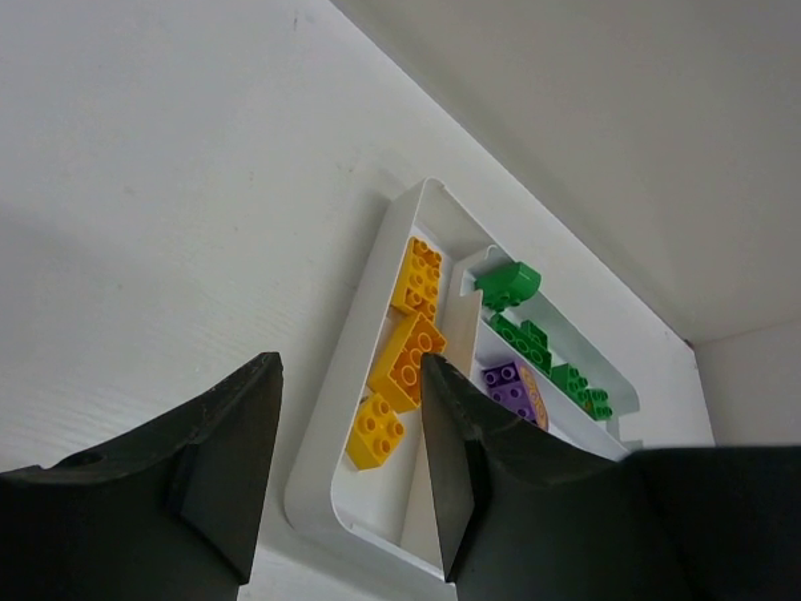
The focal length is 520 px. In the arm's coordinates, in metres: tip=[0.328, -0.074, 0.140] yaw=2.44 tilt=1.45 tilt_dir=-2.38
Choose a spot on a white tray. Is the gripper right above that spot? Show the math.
White tray: at (370, 517)
Spot straight below the gripper: (173, 453)
Offset right in the picture ≈ 0.121 m
Offset up in the picture ≈ -0.017 m
Picture right, in the arm's axes = (cos(yaw), sin(yaw)) = (cos(2.44), sin(2.44)) = (-0.764, 0.645)
Picture up, in the arm's axes = (-sin(yaw), cos(yaw)) = (-0.645, -0.764)
Move = offset right × picture right + offset up × picture up = 0.121 × (-0.764, 0.645) + (-0.017) × (-0.645, -0.764) = (-0.081, 0.091) m
Target = tip + move = (0.328, -0.074) + (-0.081, 0.091) = (0.247, 0.017) m
Distance to move = √((-0.081)² + 0.091²) = 0.122 m
Lined up (within 0.02 m)? 0.122 ≥ 0.02, so no
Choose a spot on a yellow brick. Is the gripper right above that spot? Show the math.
Yellow brick: at (377, 432)
Spot straight below the gripper: (173, 453)
Offset right in the picture ≈ 0.109 m
Offset up in the picture ≈ 0.026 m
Picture right, in the arm's axes = (cos(yaw), sin(yaw)) = (cos(2.44), sin(2.44)) = (-0.764, 0.645)
Picture up, in the arm's axes = (-sin(yaw), cos(yaw)) = (-0.645, -0.764)
Move = offset right × picture right + offset up × picture up = 0.109 × (-0.764, 0.645) + 0.026 × (-0.645, -0.764) = (-0.100, 0.050) m
Target = tip + move = (0.328, -0.074) + (-0.100, 0.050) = (0.228, -0.024) m
Distance to move = √((-0.100)² + 0.050²) = 0.112 m
Lined up (within 0.02 m)? 0.112 ≥ 0.02, so no
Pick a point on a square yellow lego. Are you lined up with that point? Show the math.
Square yellow lego: at (418, 285)
Spot straight below the gripper: (173, 453)
Offset right in the picture ≈ 0.142 m
Offset up in the picture ≈ 0.137 m
Picture right, in the arm's axes = (cos(yaw), sin(yaw)) = (cos(2.44), sin(2.44)) = (-0.764, 0.645)
Picture up, in the arm's axes = (-sin(yaw), cos(yaw)) = (-0.645, -0.764)
Move = offset right × picture right + offset up × picture up = 0.142 × (-0.764, 0.645) + 0.137 × (-0.645, -0.764) = (-0.197, -0.013) m
Target = tip + move = (0.328, -0.074) + (-0.197, -0.013) = (0.131, -0.087) m
Distance to move = √((-0.197)² + (-0.013)²) = 0.197 m
Lined up (within 0.02 m)? 0.197 ≥ 0.02, so no
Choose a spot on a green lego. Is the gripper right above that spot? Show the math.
Green lego: at (510, 285)
Spot straight below the gripper: (173, 453)
Offset right in the picture ≈ 0.236 m
Offset up in the picture ≈ 0.169 m
Picture right, in the arm's axes = (cos(yaw), sin(yaw)) = (cos(2.44), sin(2.44)) = (-0.764, 0.645)
Picture up, in the arm's axes = (-sin(yaw), cos(yaw)) = (-0.645, -0.764)
Move = offset right × picture right + offset up × picture up = 0.236 × (-0.764, 0.645) + 0.169 × (-0.645, -0.764) = (-0.289, 0.023) m
Target = tip + move = (0.328, -0.074) + (-0.289, 0.023) = (0.039, -0.051) m
Distance to move = √((-0.289)² + 0.023²) = 0.290 m
Lined up (within 0.02 m)? 0.290 ≥ 0.02, so no
